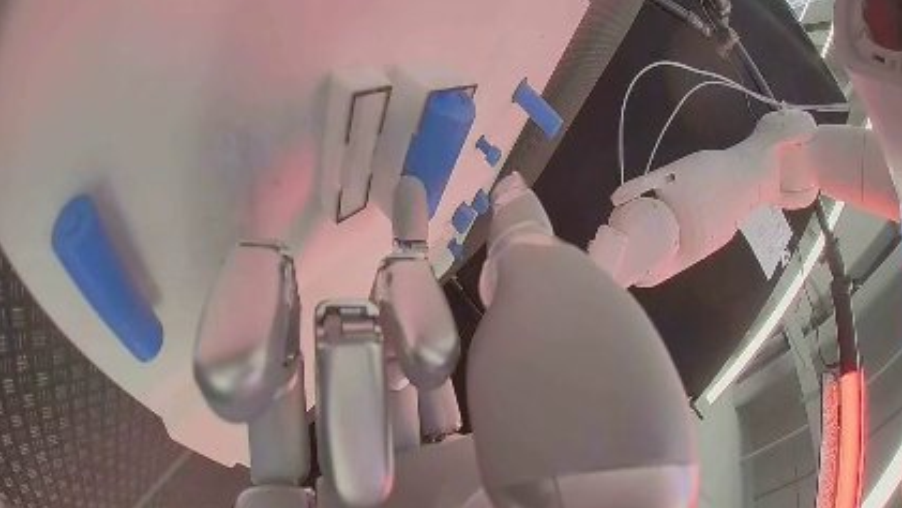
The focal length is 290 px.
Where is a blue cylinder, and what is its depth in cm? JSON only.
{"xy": [448, 118], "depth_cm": 11.8}
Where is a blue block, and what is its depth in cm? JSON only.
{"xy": [538, 110], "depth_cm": 21.0}
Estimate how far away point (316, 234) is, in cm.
13.3
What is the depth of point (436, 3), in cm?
10.2
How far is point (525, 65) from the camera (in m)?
0.212
